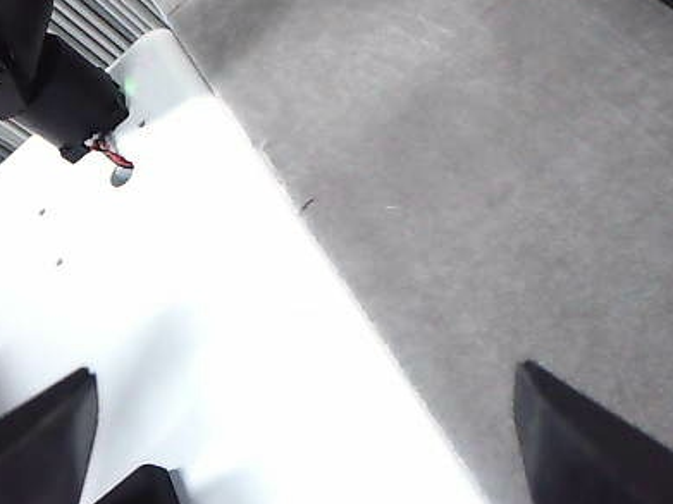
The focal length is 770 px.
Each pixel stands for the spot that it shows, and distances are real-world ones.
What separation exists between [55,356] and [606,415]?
0.408m

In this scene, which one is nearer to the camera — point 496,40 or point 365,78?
point 496,40

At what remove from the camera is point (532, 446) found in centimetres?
11.5

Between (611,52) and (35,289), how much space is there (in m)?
0.364

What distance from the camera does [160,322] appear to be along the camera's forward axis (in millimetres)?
428

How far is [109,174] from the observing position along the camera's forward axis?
1.637 feet

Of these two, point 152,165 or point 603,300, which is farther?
point 152,165

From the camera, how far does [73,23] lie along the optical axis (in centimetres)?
132.4

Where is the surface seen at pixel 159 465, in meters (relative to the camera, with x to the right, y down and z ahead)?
(-0.089, 0.106, 0.392)

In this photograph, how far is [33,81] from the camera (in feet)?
1.477

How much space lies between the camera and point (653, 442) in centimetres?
9.8

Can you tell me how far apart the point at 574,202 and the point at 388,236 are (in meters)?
0.087

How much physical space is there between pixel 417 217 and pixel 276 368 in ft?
0.329

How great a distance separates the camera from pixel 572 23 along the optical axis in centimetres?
37.3

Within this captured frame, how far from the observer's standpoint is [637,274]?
314 mm

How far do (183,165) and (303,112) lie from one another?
0.282 ft

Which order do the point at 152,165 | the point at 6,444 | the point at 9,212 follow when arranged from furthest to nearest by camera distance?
the point at 9,212
the point at 152,165
the point at 6,444

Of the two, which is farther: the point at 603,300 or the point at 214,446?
the point at 214,446

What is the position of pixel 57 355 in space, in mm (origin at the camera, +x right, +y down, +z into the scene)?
(-165, 61, 458)

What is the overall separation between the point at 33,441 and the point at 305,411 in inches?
10.66

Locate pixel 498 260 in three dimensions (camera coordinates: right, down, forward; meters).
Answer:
(0.071, 0.004, 0.345)

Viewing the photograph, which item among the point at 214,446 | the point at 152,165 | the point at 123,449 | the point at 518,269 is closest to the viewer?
the point at 518,269

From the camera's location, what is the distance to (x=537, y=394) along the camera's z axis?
0.113m
